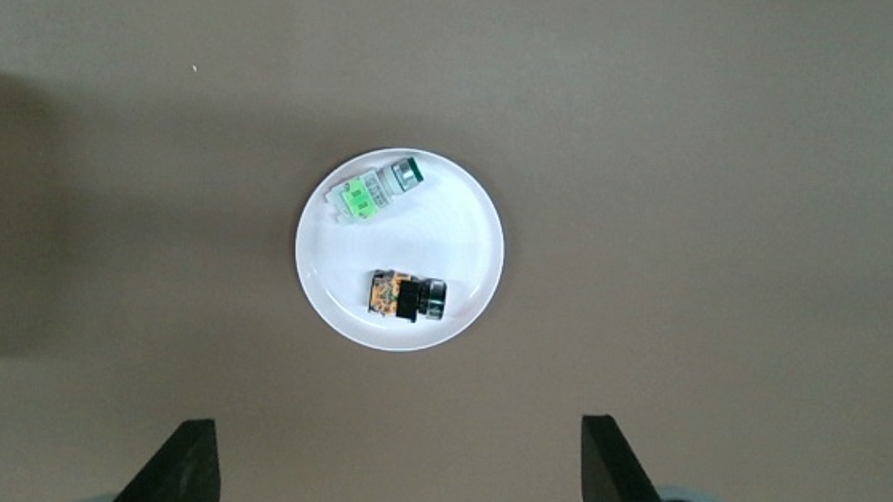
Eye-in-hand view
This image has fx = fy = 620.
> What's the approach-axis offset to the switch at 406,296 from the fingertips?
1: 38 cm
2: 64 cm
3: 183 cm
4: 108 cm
1
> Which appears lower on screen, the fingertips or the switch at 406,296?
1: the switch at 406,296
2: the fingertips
2
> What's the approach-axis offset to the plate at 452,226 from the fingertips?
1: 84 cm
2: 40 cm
2
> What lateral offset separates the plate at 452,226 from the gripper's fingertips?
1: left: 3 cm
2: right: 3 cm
2
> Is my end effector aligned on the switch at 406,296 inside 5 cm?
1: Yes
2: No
2
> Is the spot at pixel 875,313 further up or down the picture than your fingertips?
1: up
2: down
1
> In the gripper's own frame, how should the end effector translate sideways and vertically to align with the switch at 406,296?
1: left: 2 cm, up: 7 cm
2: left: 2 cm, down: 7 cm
2
